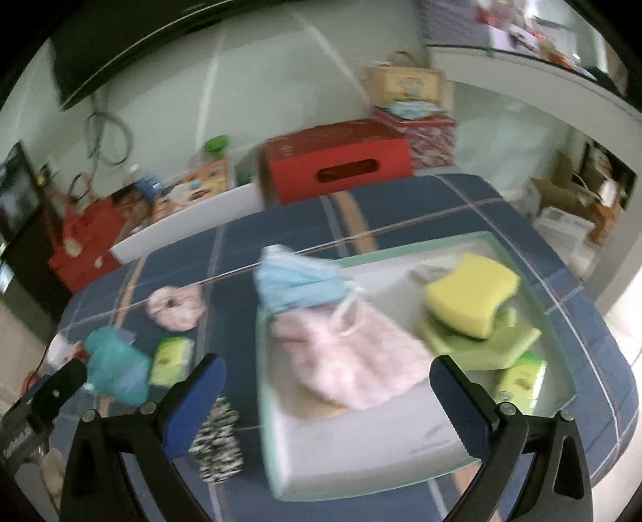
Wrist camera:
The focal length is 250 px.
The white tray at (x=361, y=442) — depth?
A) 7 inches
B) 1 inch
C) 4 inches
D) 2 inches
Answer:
A) 7 inches
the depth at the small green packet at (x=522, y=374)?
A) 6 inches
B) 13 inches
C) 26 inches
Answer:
A) 6 inches
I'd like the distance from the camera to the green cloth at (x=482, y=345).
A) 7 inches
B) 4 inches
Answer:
A) 7 inches
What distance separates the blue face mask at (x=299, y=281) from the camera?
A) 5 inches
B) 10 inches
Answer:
B) 10 inches
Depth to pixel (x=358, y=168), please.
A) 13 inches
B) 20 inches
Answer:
B) 20 inches
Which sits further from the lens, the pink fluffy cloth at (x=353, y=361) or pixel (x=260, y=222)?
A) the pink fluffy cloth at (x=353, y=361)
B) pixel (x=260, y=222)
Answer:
B) pixel (x=260, y=222)
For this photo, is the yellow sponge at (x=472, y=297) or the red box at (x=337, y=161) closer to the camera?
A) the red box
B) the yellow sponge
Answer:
B) the yellow sponge
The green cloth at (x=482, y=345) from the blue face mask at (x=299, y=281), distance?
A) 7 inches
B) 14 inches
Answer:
A) 7 inches
